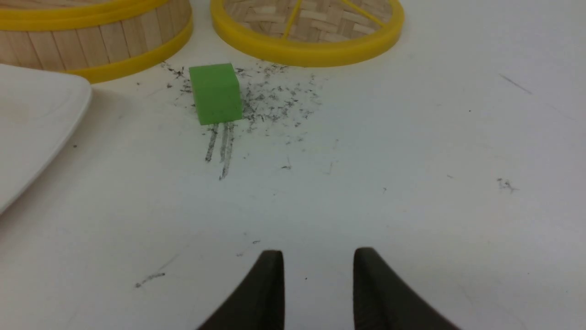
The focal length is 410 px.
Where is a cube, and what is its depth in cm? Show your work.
Position in the image: (214, 80)
Endpoints: (212, 65), (220, 122)
Apparent size = sqrt((220 - 212)^2 + (122 - 65)^2) = 58 px
Physical size: about 4.7 cm
Depth = focal length * physical size / apparent size = 410 * 4.7 / 58 = 33.2 cm
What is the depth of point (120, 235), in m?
0.257
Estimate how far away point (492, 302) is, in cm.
23.7
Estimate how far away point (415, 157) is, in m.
0.324
